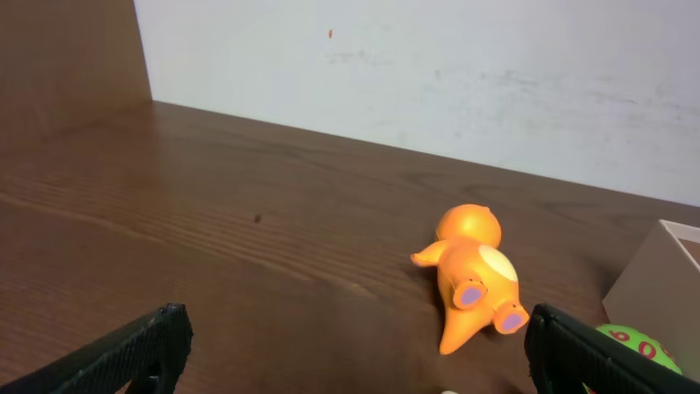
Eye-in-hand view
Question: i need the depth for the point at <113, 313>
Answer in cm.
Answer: 28.6 cm.

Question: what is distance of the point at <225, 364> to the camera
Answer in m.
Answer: 0.260 m.

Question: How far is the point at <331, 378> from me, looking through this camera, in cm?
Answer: 26.1 cm.

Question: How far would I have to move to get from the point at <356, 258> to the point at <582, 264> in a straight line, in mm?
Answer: 264 mm.

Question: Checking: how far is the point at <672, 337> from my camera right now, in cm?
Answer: 25.4 cm.

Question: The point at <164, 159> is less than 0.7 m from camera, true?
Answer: Yep.

